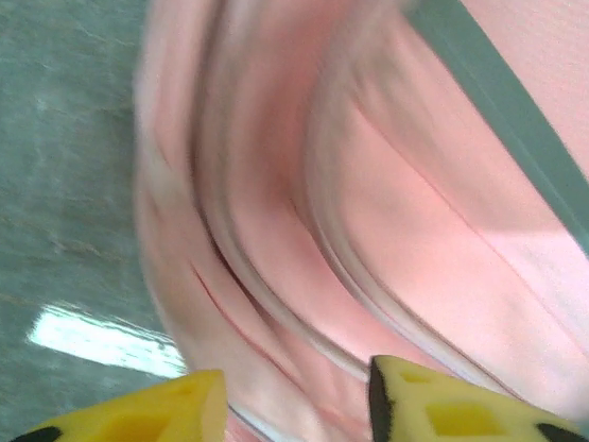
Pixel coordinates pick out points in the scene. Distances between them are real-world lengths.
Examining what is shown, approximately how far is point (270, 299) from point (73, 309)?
8.9 cm

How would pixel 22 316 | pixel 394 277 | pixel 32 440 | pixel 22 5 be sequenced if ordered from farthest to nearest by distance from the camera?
pixel 394 277
pixel 22 316
pixel 22 5
pixel 32 440

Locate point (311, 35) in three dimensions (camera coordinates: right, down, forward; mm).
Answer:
(7, -81, 182)

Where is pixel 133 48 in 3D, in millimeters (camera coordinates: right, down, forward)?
(-66, -70, 169)

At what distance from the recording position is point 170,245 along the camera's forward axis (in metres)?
0.188

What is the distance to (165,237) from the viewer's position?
0.615 ft

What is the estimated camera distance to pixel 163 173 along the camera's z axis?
181 millimetres

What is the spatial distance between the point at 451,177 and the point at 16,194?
20.1 centimetres

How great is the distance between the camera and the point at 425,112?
8.12 inches

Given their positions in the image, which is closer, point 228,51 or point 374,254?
point 228,51

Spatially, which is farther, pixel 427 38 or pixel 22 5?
pixel 427 38

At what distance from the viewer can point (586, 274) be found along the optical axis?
23.1cm

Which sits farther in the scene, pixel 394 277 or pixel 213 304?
pixel 394 277

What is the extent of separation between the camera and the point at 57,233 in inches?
6.92

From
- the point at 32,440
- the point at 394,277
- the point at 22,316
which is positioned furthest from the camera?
the point at 394,277

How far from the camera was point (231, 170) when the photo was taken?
0.184 metres

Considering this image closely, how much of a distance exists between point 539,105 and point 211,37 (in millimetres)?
165

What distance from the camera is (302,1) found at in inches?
6.92

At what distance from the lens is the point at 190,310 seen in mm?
195

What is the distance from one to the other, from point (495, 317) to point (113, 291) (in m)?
0.200

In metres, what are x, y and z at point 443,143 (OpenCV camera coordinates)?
(0.075, -0.039, 0.211)

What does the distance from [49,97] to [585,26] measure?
24.9cm

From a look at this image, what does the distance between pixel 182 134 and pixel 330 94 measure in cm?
7.0
